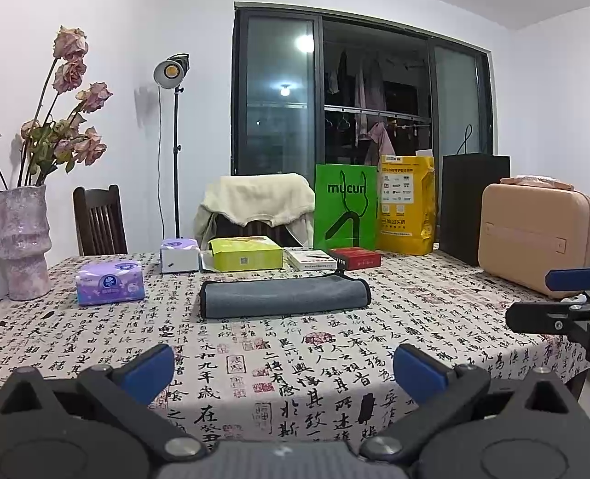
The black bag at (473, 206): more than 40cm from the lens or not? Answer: Yes
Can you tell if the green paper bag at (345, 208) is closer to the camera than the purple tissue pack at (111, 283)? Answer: No
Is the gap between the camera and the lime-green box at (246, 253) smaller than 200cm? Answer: Yes
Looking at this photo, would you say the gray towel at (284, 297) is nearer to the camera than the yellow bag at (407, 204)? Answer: Yes
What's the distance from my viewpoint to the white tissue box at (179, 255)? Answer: About 81.6cm.
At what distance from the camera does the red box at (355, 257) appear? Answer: I'd say 87.1cm.
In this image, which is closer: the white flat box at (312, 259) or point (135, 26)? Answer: The white flat box at (312, 259), by the look of it.
